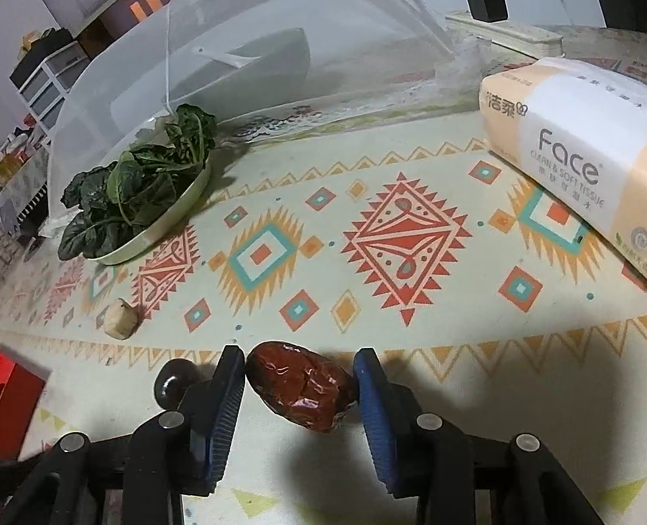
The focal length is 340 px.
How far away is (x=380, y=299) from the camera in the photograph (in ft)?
0.538

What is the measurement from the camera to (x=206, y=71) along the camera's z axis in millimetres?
296

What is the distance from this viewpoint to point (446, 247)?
0.169 metres

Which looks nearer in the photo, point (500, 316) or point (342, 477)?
point (342, 477)

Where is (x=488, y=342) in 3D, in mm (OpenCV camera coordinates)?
(71, 33, 130)

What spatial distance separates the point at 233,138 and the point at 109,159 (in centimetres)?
27.2

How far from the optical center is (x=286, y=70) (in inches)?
11.16

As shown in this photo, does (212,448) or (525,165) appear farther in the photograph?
(525,165)

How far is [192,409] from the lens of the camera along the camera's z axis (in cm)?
8.1

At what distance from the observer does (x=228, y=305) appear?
197mm

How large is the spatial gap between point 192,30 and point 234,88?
12.8 cm

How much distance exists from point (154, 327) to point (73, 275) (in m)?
0.207

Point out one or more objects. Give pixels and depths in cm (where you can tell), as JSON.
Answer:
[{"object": "wrinkled dark-red dried date", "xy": [300, 393], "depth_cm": 10.5}, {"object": "translucent mesh food cover", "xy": [279, 30]}]

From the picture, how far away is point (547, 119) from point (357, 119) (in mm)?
183

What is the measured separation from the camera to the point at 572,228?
145 millimetres

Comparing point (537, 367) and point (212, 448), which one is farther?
point (537, 367)

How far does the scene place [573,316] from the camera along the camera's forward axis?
0.393ft

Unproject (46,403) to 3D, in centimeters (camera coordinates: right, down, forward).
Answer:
(-23.0, 12.0, 19.6)
